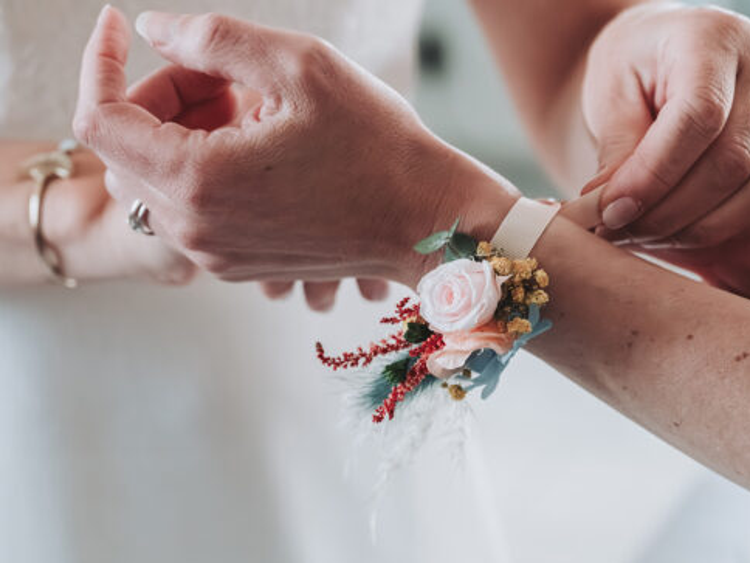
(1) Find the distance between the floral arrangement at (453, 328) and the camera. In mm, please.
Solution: Maybe 583 millimetres.
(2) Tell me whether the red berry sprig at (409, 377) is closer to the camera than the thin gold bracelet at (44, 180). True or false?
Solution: true
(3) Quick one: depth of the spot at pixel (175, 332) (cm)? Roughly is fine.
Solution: 79 centimetres, roughly.
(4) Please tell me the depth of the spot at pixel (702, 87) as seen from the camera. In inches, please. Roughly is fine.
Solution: Looks like 25 inches.
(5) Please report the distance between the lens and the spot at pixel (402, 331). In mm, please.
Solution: Estimated at 613 millimetres.
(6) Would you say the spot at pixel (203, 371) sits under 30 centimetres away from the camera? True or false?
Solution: false
